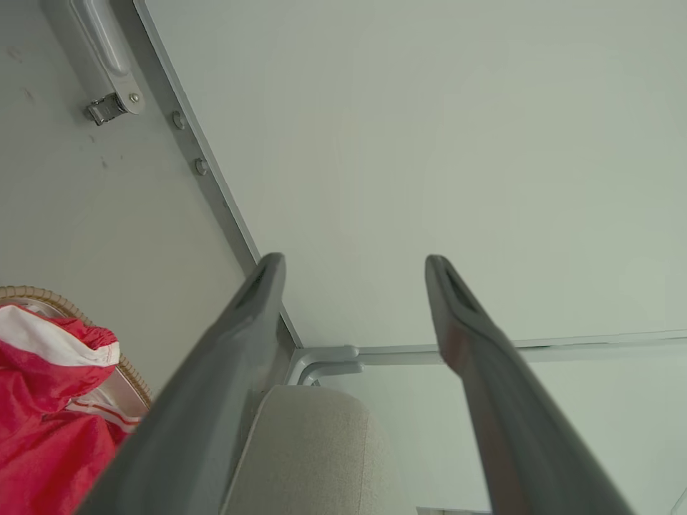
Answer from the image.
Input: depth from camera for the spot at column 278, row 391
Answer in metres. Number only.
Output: 0.735
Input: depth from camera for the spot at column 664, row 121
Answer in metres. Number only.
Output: 0.512
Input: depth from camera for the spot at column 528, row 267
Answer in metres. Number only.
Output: 0.734
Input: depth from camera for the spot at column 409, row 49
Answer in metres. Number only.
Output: 0.527
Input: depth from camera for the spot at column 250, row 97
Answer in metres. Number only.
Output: 0.615
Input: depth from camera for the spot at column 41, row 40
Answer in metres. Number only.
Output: 0.463
